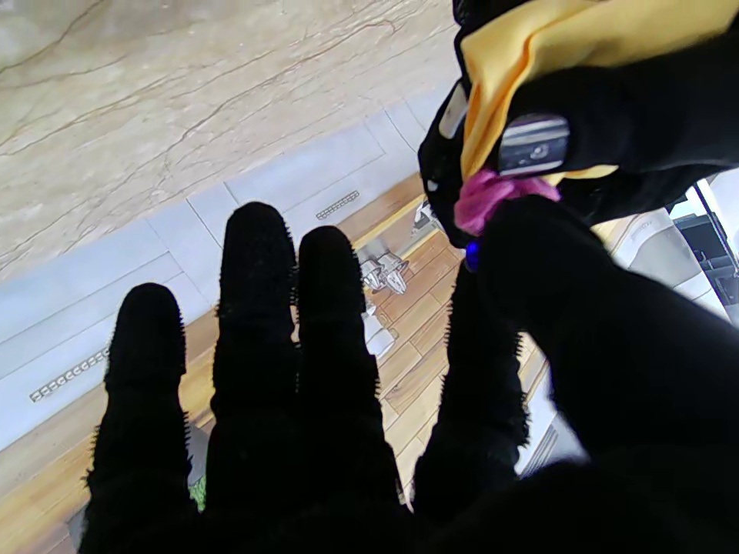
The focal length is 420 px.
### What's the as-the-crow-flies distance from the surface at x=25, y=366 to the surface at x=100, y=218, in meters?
0.147 m

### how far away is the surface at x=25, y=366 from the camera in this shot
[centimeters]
33.6 cm

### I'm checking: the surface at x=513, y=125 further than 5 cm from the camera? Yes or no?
Yes

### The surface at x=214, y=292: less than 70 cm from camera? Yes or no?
Yes

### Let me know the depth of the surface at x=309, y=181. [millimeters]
547 mm

